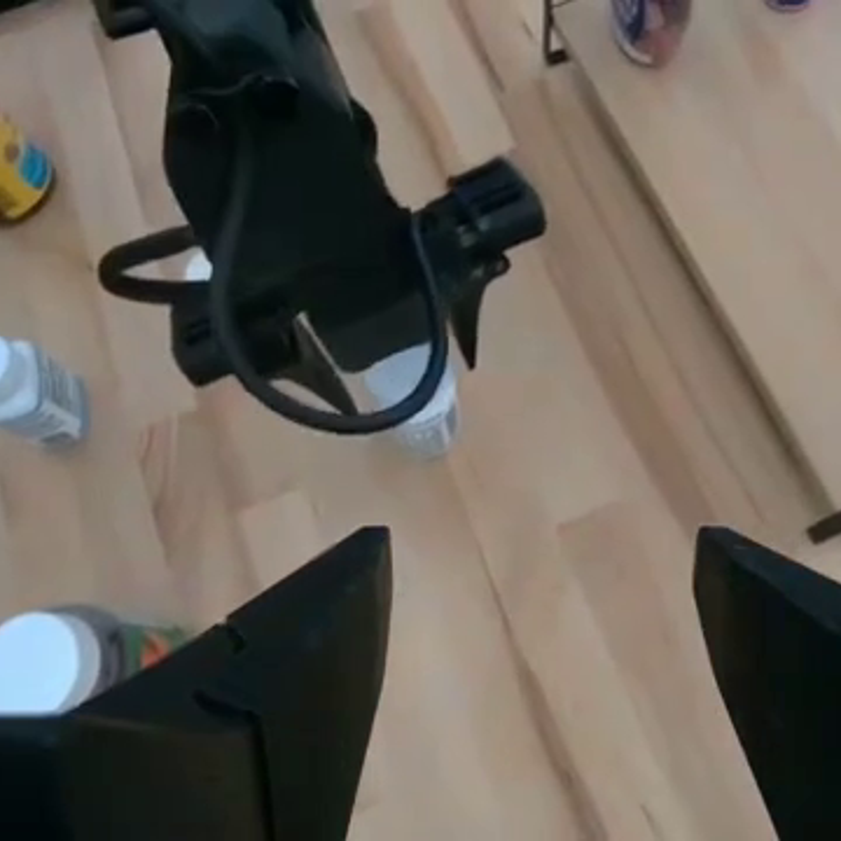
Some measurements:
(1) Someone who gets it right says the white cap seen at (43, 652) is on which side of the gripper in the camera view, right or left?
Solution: left
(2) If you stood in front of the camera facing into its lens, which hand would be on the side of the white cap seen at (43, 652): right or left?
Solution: right
